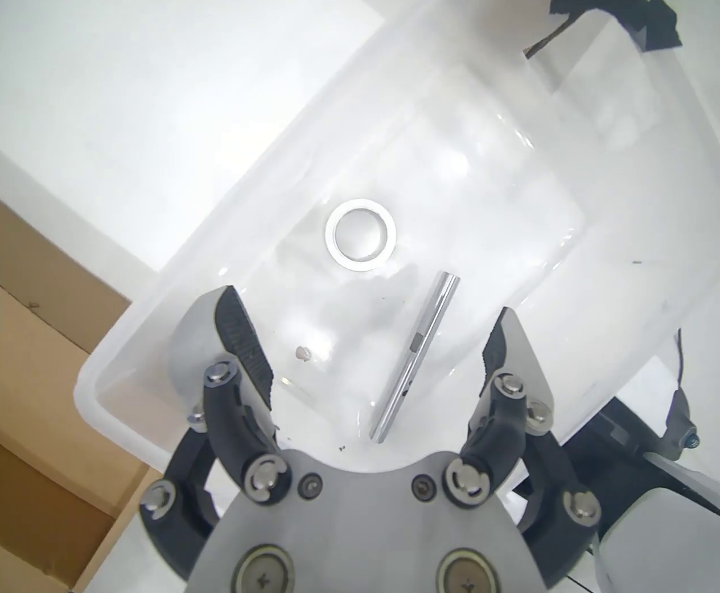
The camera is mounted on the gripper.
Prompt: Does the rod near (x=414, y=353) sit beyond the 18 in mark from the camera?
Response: No

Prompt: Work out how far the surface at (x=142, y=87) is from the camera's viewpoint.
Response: 17.0 cm

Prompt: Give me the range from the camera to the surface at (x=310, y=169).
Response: 19.1 cm

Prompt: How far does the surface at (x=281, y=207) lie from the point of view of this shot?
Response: 19.4 cm

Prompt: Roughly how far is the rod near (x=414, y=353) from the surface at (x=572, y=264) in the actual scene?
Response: 15.2 cm

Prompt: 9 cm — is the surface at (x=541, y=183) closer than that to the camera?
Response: No

